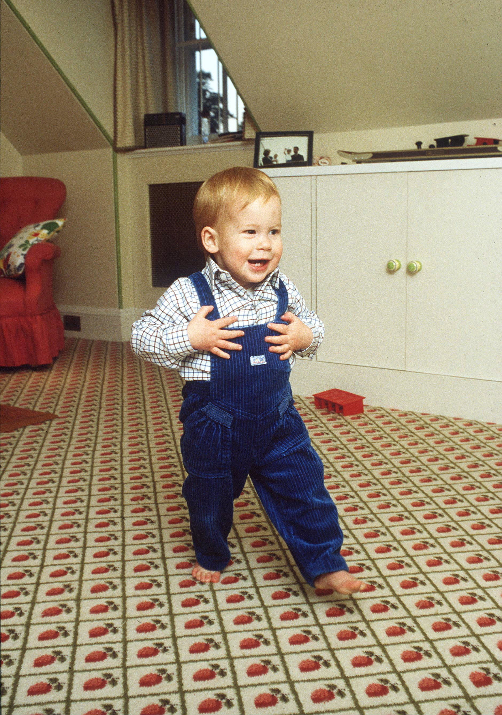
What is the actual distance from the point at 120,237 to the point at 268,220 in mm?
2791

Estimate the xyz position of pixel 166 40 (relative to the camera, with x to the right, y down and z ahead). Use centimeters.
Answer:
(-47, -178, 362)

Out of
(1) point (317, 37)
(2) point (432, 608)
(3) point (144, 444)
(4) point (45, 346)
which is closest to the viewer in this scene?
(2) point (432, 608)

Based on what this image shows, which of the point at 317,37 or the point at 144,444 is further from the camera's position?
the point at 317,37

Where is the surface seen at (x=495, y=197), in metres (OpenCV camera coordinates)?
(0.80, -0.52, 2.11)

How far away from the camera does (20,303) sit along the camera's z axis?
119 inches

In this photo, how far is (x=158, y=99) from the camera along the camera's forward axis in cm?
366

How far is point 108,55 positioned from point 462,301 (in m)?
2.49

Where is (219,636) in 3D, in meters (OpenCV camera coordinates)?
(-0.05, 0.48, 1.10)

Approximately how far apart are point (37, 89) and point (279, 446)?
118 inches

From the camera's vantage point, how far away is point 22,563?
4.45ft

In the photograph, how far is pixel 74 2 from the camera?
3299 millimetres

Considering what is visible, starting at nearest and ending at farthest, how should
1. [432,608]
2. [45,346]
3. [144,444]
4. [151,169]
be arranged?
1. [432,608]
2. [144,444]
3. [45,346]
4. [151,169]

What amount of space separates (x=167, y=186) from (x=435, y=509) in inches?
102

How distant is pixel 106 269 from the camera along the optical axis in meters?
3.79

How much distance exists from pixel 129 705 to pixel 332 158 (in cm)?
243

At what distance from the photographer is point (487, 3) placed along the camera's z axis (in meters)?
2.11

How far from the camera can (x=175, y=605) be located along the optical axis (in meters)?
1.20

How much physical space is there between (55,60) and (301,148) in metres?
1.46

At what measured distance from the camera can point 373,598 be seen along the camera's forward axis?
120 centimetres

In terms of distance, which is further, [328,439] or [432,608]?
[328,439]

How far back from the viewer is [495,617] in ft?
3.72

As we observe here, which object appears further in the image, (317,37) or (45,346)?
(45,346)
